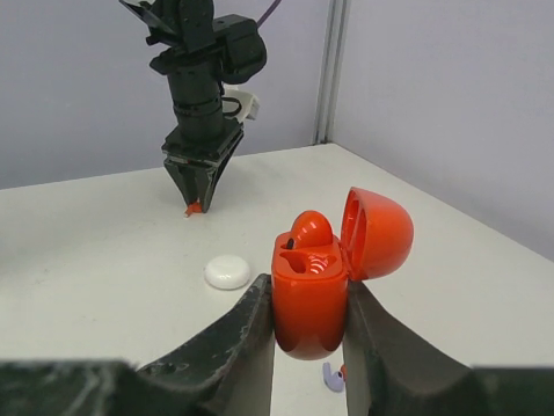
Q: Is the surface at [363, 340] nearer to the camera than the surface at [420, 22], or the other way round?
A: The surface at [363, 340]
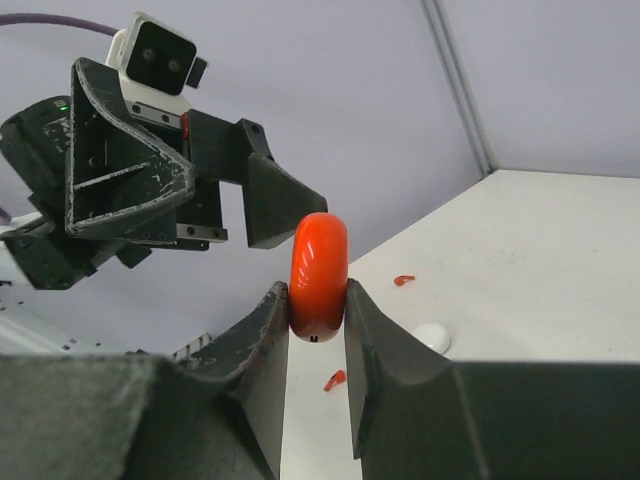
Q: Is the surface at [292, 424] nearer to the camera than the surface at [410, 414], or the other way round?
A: The surface at [410, 414]
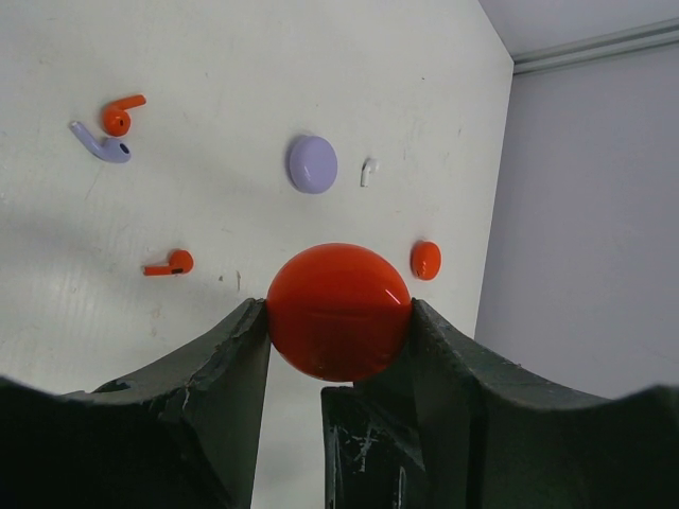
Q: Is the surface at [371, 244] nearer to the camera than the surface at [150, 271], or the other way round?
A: The surface at [150, 271]
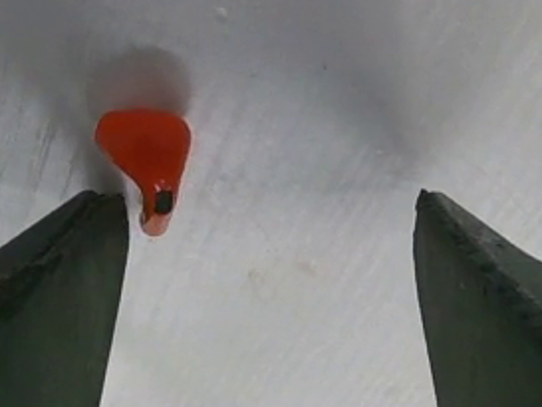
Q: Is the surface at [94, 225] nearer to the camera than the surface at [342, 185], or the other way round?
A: The surface at [94, 225]
